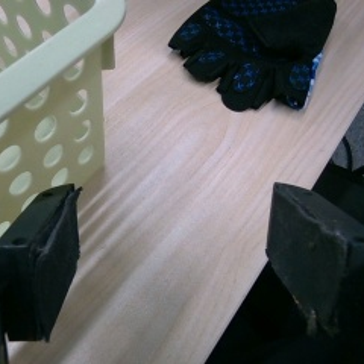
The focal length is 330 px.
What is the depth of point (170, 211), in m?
0.149
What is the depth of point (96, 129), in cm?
13.4
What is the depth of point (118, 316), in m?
0.124
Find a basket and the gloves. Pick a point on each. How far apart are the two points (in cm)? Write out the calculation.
Basket: pixel (25, 84), depth ≈ 7.4 cm
Gloves: pixel (259, 45), depth ≈ 20.1 cm
Gap across the image ≈ 11.5 cm
Depth gap = 20.1 - 7.4 = 12.7 cm
Straight-line distance = √(gap across the image² + depth gap²) = √(11.5² + 12.7²) = 17.1 cm
